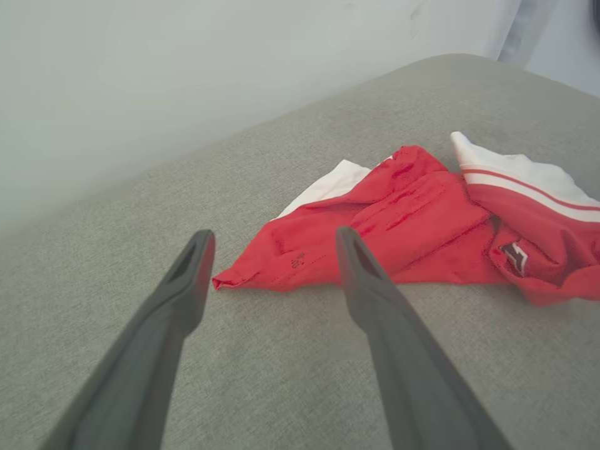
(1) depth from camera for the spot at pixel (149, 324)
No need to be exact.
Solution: Roughly 7 centimeters
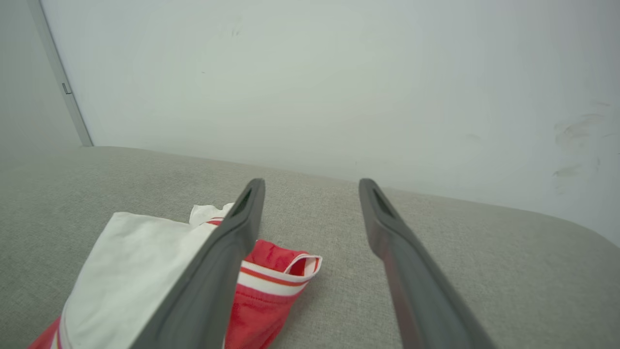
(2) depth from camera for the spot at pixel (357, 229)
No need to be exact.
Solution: Roughly 30 centimeters
